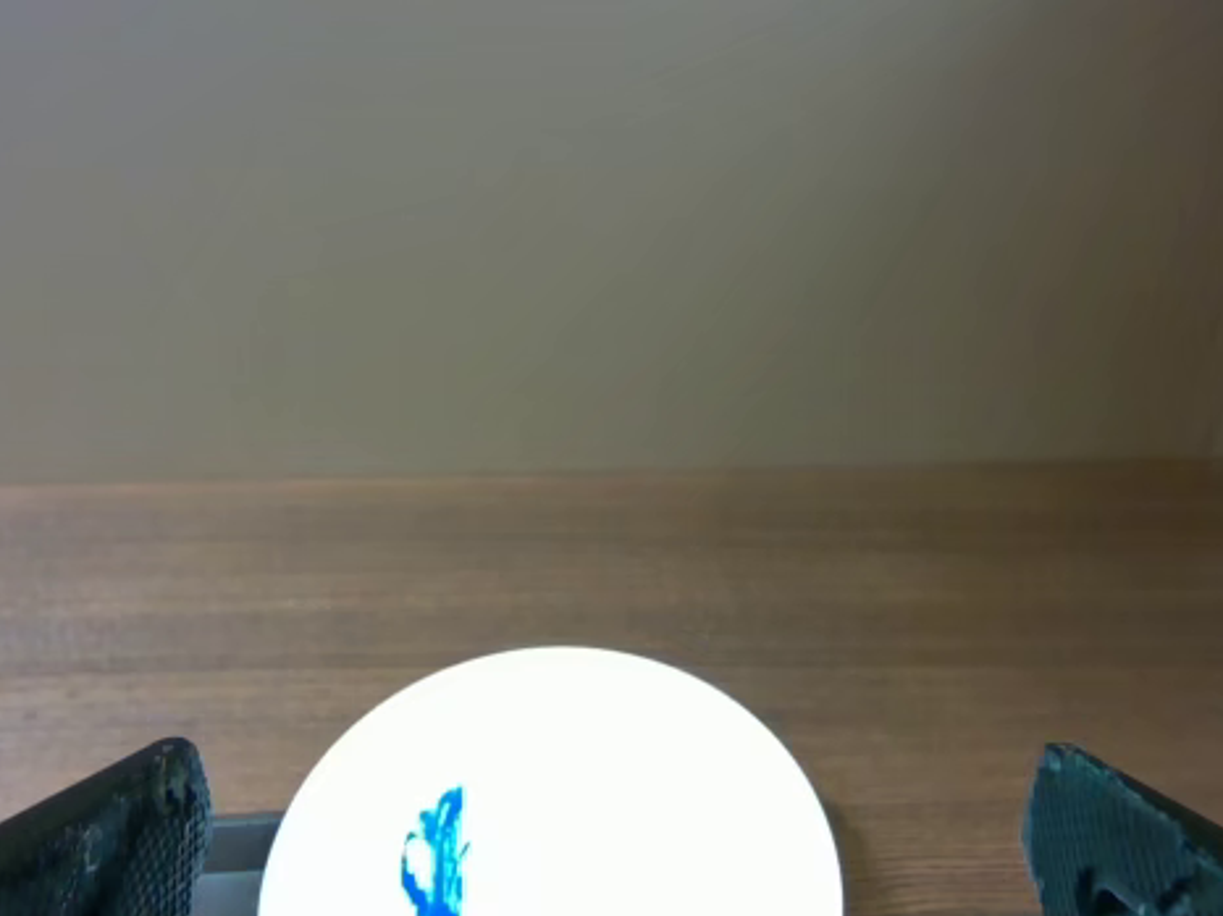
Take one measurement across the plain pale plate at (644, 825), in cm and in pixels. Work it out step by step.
Physical span ≈ 17.6 cm
Edge pixels: (297, 796), (814, 796)
Apparent span = 814 - 297 = 517 px
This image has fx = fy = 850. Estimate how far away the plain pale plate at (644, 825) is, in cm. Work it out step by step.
Depth = focal length × physical span / apparent span = 850 × 17.6 / 517 = 28.9 cm
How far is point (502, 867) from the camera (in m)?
0.292
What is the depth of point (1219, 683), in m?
0.415
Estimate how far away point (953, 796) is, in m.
0.345
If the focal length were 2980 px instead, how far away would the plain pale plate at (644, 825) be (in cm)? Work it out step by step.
Depth = focal length × physical span / apparent span = 2980 × 17.6 / 517 = 101.4 cm
